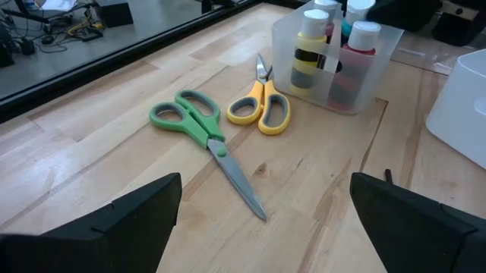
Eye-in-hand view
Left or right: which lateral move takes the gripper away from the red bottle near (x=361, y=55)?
Left.
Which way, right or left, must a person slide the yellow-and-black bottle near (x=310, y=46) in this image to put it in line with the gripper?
Left.
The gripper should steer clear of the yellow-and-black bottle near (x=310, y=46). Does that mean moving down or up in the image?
Down.
